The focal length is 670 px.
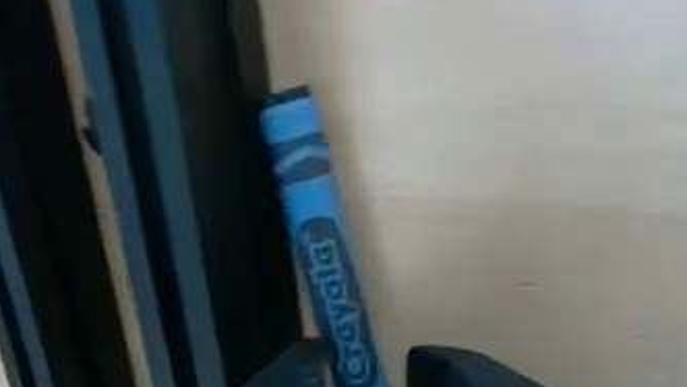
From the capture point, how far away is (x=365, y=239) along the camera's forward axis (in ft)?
0.289

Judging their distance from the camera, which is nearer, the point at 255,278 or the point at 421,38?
the point at 421,38

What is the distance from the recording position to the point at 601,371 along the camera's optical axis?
0.075 meters

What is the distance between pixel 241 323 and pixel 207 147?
27 millimetres

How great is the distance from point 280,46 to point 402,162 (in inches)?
0.88

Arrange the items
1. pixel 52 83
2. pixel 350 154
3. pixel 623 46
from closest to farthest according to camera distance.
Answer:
1. pixel 623 46
2. pixel 350 154
3. pixel 52 83

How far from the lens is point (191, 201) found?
3.60 inches

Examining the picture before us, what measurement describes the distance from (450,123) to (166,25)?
0.038 m

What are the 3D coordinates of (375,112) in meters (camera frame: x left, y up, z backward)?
(-0.004, 0.010, -0.083)

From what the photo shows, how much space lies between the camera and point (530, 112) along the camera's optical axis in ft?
0.235

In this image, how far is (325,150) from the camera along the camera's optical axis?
3.48 inches

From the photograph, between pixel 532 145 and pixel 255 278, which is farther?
pixel 255 278

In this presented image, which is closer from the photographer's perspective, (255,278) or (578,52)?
(578,52)

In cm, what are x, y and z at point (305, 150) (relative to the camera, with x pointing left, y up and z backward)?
(0.5, 0.6, -8.9)

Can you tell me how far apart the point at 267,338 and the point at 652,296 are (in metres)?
0.056

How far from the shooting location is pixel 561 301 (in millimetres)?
75

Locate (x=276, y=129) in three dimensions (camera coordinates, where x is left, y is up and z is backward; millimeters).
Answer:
(9, 8, -89)

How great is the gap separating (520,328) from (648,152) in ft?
0.082

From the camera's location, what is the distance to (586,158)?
0.070 meters

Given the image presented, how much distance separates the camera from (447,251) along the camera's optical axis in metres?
0.082

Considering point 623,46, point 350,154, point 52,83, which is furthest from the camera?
point 52,83

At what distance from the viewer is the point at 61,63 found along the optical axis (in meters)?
0.123
